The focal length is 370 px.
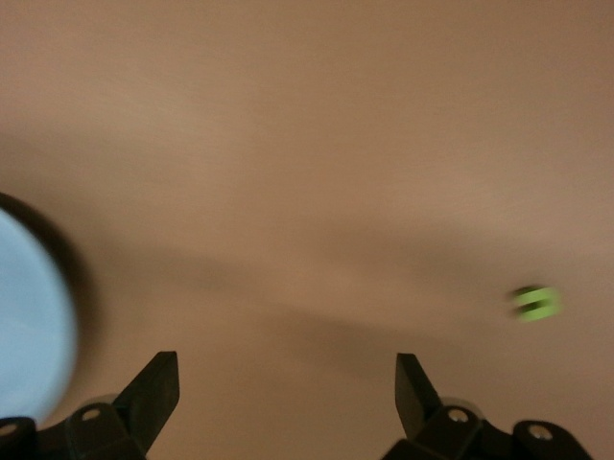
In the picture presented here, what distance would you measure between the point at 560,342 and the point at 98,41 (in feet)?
1.338

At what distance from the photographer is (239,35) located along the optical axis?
253 mm

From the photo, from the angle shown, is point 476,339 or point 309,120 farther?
point 476,339

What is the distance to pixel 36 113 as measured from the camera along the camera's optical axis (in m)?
0.256

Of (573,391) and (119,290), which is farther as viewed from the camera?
(573,391)

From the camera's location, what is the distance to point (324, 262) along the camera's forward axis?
27.7 cm

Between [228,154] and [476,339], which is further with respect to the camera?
[476,339]

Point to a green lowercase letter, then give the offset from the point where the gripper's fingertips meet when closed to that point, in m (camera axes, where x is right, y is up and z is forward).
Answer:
(534, 303), offset (0.184, 0.009, 0.120)

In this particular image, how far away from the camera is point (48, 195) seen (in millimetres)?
265

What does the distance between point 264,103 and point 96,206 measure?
142mm

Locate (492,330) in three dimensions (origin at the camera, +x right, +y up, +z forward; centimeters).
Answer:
(14.2, -7.5, 28.8)

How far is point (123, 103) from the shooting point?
257mm

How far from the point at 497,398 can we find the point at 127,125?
35.1 centimetres

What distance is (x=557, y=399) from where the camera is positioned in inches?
11.76

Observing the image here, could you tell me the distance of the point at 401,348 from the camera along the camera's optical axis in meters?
0.288

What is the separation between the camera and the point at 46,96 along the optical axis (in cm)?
25.5

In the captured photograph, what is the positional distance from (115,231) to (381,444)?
26.6 centimetres

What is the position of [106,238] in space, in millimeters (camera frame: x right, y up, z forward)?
(-148, -3, 270)
